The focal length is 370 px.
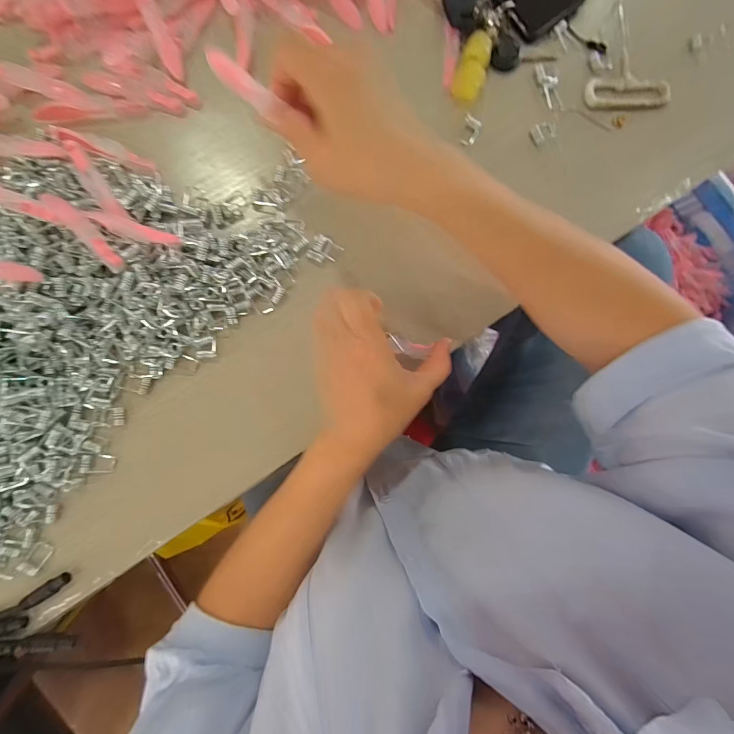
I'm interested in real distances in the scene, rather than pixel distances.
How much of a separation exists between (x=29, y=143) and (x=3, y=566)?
0.312m

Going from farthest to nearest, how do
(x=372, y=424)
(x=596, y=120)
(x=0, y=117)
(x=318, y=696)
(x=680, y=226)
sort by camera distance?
(x=680, y=226) > (x=596, y=120) > (x=0, y=117) > (x=372, y=424) > (x=318, y=696)

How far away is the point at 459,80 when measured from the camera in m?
0.319

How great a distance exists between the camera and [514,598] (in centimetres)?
20.8

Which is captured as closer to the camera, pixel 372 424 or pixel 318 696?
pixel 318 696

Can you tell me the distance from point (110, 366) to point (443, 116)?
0.346m

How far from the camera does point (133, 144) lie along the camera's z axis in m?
0.289

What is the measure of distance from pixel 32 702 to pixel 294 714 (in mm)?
701

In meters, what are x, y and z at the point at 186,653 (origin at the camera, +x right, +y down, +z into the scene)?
(-0.118, 0.187, 0.241)

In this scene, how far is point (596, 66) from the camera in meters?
0.339

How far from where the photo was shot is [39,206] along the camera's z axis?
26.1 cm

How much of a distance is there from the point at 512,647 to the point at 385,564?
3.24 inches

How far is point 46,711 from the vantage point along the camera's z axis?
0.591 meters

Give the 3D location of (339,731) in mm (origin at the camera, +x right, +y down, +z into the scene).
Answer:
(-13, 168, 171)

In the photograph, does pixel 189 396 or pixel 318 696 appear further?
pixel 189 396

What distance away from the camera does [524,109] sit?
0.331 metres

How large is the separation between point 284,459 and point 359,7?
388 mm

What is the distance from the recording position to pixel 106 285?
270 mm

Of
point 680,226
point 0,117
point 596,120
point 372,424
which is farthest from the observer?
point 680,226

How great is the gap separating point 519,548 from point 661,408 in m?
0.119

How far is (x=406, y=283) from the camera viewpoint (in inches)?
12.39

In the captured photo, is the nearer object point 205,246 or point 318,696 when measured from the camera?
point 318,696

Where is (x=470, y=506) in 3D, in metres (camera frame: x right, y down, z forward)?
(0.073, 0.098, 0.260)
